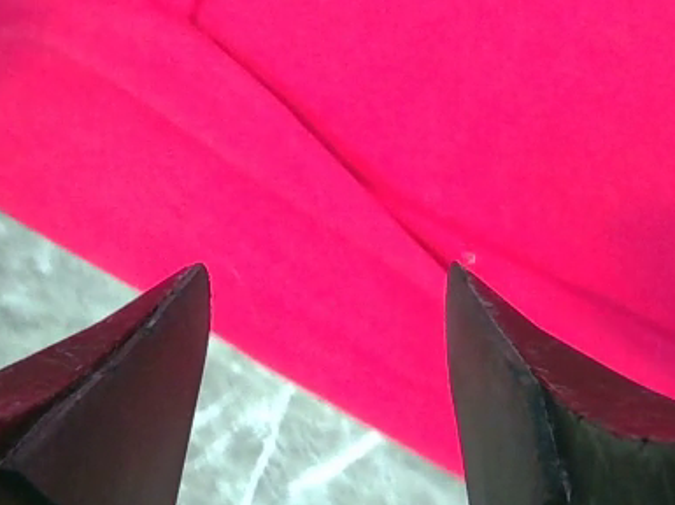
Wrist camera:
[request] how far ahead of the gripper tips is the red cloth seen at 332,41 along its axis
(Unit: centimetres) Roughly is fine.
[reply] 14
